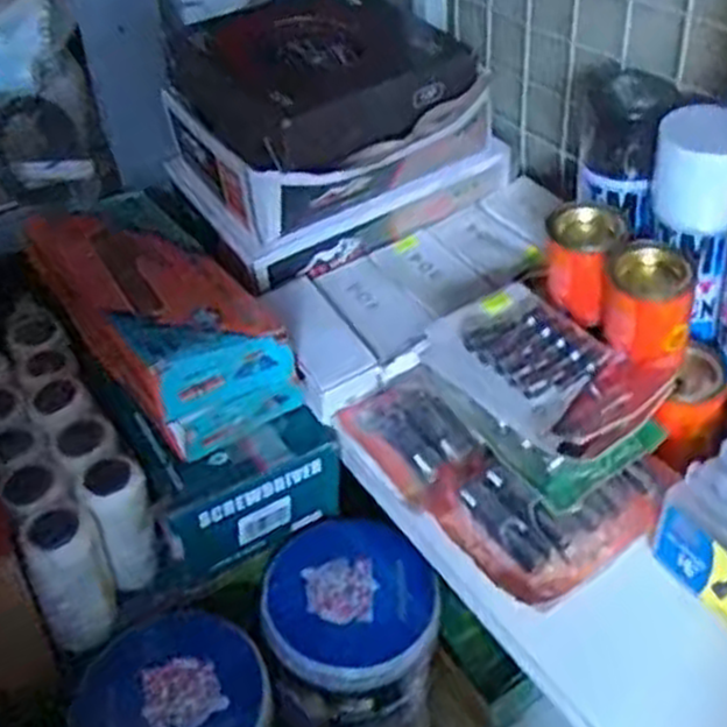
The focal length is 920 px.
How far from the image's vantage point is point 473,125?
0.71m

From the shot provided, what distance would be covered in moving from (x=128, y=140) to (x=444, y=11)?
31.2 centimetres

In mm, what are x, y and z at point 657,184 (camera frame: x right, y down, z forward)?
(190, -115, 580)

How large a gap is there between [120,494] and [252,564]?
11.7 centimetres

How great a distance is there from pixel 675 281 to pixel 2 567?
0.44m

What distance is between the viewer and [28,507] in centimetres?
58.9

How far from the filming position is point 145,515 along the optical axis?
0.61 meters

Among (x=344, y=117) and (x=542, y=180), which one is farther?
(x=542, y=180)

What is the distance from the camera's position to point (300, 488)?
0.65 m

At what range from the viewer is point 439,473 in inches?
24.20

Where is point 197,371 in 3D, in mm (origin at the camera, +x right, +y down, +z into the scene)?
(-104, 3, 588)

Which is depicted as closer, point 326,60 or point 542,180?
point 326,60

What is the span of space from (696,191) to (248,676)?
0.41 meters

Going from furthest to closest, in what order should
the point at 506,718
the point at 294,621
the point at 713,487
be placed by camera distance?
the point at 506,718 → the point at 294,621 → the point at 713,487

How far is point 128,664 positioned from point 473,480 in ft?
0.80

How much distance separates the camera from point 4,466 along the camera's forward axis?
61.9 centimetres

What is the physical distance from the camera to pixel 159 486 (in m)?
0.61

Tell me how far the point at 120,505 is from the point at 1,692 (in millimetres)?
120

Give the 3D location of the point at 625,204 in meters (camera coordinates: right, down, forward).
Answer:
(0.180, -0.109, 0.619)

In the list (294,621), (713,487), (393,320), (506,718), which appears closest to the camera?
(713,487)

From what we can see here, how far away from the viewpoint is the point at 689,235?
0.58 meters

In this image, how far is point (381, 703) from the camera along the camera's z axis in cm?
62.7

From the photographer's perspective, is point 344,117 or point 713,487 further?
point 344,117
